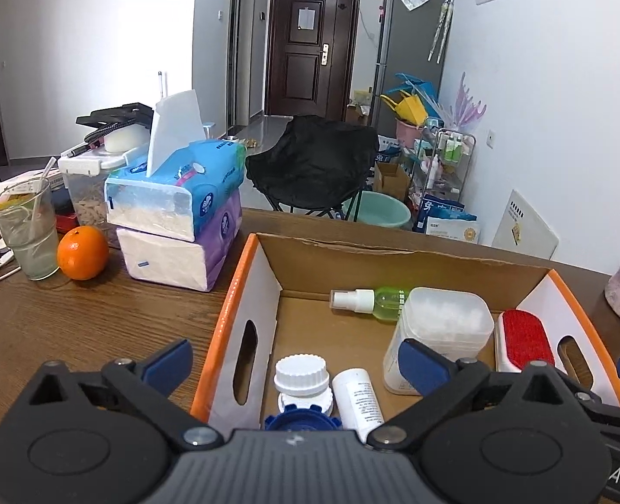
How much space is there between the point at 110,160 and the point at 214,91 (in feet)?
9.394

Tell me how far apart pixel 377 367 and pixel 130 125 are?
0.358 meters

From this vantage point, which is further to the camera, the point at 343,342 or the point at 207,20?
the point at 207,20

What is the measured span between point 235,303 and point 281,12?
4.667 m

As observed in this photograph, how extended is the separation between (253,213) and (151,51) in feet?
8.176

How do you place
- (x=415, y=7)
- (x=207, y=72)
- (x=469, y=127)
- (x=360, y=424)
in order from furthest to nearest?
(x=207, y=72), (x=415, y=7), (x=469, y=127), (x=360, y=424)

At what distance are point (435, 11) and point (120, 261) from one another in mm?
2926

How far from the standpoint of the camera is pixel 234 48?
2.930 metres

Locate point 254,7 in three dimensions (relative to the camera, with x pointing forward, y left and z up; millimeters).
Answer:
(3032, 630, 2942)

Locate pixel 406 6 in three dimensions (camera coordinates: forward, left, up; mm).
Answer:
(2029, -826, 2042)

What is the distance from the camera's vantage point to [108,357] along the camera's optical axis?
23.4 centimetres

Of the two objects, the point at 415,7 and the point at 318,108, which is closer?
the point at 415,7

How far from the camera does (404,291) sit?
299 mm

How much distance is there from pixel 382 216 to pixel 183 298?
164.3 cm

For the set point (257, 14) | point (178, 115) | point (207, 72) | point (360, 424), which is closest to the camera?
point (360, 424)

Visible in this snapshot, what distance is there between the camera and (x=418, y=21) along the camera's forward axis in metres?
2.094

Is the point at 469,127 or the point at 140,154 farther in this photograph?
the point at 469,127

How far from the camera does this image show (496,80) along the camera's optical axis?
4.527 ft

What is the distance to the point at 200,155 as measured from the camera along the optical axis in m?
0.294

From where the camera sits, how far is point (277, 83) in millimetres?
4121

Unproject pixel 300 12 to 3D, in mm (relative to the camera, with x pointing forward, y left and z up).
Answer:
(3495, 90, 3235)

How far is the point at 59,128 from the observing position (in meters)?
2.404

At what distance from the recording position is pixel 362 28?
3515 millimetres
